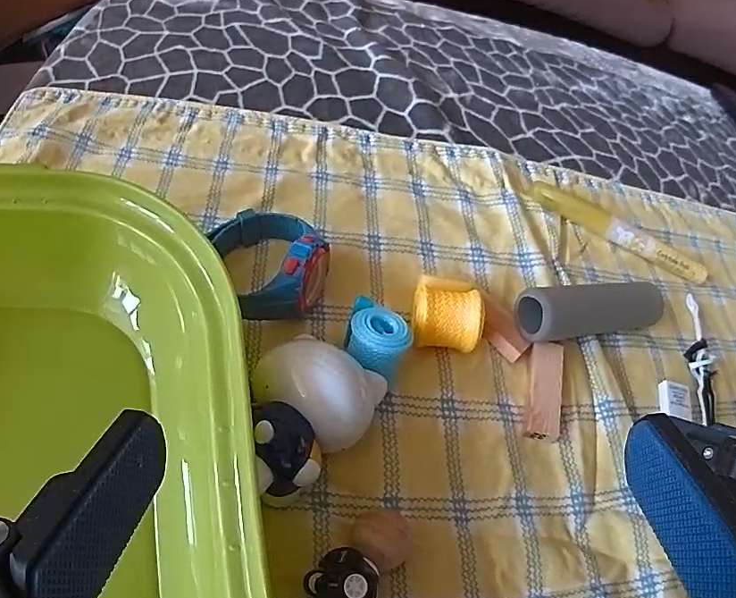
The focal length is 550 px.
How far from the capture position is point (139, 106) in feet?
1.033

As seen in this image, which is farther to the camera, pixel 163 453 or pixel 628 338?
pixel 628 338

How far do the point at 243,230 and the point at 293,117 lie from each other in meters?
0.114

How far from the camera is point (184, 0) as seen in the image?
412mm

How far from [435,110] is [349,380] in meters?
0.248

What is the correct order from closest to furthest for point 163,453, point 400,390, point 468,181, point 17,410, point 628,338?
1. point 163,453
2. point 17,410
3. point 400,390
4. point 628,338
5. point 468,181

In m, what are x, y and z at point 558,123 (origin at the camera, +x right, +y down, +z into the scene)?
(0.159, -0.145, 0.426)

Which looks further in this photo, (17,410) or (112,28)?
(112,28)

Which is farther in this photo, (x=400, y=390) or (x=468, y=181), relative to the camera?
(x=468, y=181)

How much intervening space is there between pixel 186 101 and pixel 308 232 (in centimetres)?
15.1

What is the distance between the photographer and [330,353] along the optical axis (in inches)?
8.13

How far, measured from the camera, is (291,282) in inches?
9.17

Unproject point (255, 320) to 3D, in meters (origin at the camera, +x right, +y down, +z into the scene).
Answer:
(-0.051, 0.010, 0.248)

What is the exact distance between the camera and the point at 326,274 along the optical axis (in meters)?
0.266

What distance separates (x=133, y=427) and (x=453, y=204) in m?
0.261

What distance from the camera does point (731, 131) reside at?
53.8 centimetres

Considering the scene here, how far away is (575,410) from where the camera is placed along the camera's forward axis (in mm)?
256

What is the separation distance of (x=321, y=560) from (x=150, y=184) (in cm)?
20.9

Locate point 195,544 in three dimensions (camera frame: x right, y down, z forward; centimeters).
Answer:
(-5.7, 8.1, 16.2)

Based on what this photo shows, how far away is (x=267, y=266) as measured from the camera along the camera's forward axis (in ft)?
0.872

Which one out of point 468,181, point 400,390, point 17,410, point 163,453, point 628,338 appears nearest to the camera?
point 163,453

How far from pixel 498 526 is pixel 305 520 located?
8.0cm

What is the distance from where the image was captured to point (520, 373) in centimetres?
26.6
